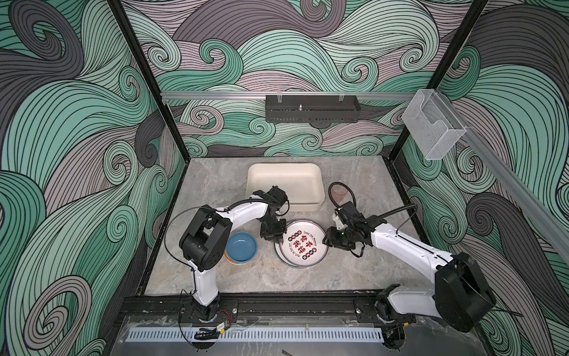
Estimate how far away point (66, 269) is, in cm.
56.9
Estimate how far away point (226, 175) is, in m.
1.170
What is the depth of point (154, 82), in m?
0.931
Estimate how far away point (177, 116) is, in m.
1.082
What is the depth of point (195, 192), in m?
1.092
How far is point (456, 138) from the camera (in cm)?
79.0
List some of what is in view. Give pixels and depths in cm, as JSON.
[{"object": "black base rail", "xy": [139, 307], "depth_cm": 76.2}, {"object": "white slotted cable duct", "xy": [299, 334], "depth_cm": 71.0}]
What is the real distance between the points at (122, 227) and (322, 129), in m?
0.986
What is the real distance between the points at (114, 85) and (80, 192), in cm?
37.9
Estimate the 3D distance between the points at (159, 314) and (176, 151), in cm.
76.8
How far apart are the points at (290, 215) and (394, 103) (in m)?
0.734
